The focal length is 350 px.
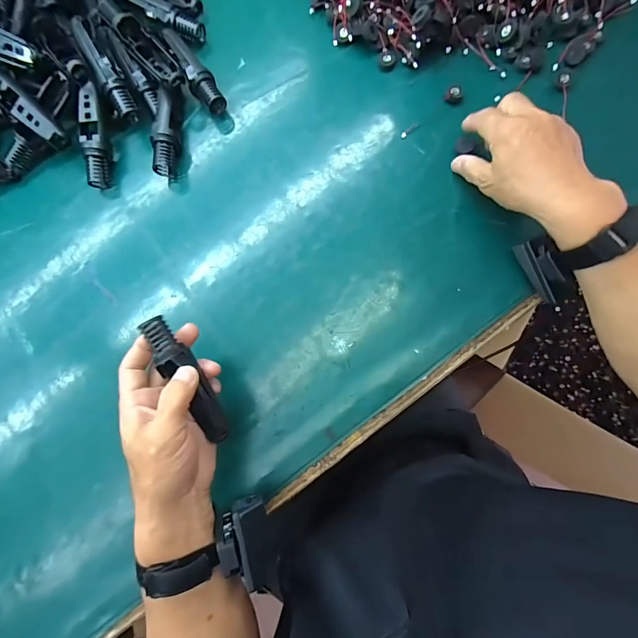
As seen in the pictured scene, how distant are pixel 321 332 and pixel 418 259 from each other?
13.4 cm

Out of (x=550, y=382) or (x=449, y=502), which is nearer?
(x=449, y=502)

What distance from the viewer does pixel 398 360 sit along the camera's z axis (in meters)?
0.374

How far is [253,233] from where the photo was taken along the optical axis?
0.399 m

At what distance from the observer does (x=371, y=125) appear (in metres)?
0.416

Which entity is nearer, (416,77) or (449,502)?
(449,502)

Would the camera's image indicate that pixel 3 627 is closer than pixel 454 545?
No

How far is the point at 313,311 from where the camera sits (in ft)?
1.269

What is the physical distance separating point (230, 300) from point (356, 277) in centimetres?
14.4

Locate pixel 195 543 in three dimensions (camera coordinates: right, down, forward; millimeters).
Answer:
(-102, 186, 287)

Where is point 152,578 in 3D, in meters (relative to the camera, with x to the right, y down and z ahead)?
(-0.128, 0.201, 0.267)

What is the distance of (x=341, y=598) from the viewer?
0.270 meters

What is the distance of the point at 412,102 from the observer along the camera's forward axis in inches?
16.42

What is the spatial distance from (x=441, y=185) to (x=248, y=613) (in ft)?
1.565

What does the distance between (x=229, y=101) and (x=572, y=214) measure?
15.64 inches

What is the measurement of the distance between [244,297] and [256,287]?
0.017m

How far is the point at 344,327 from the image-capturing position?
0.385 m

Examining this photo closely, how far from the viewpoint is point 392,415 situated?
36.6 cm

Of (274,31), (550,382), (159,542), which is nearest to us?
(159,542)

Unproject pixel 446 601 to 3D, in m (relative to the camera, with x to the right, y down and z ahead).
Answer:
(0.083, 0.184, 0.226)

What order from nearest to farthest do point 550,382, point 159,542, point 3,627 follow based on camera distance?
point 159,542, point 3,627, point 550,382

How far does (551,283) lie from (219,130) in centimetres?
41.5

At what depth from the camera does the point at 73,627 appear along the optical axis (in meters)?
0.344
